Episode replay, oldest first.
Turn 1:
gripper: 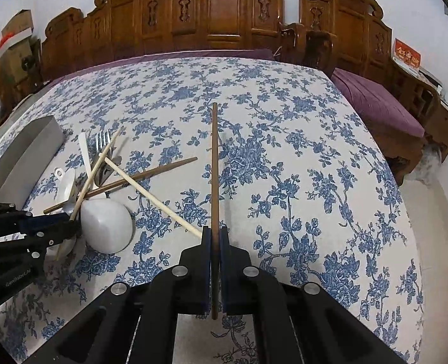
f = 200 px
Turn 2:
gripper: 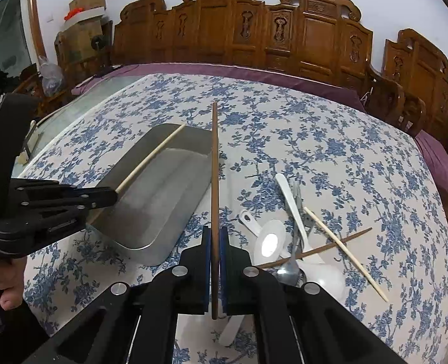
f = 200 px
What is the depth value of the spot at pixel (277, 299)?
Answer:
about 6.1 cm
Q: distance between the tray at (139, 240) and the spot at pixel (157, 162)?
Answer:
about 14.8 cm
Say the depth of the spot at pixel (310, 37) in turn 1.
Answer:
about 59.1 cm
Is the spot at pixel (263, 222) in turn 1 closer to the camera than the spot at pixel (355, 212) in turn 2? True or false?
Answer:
true
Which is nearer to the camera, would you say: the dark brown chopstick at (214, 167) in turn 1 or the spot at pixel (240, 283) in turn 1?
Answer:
the spot at pixel (240, 283) in turn 1
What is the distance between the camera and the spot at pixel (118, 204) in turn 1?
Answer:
about 18.1 cm
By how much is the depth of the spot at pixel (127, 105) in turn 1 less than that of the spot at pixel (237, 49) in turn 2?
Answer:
73.8 cm
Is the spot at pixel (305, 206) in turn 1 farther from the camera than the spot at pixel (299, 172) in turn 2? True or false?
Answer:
false
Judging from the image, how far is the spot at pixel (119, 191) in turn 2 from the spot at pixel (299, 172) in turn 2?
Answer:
about 27.0 cm
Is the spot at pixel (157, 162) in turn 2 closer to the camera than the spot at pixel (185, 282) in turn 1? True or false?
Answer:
false
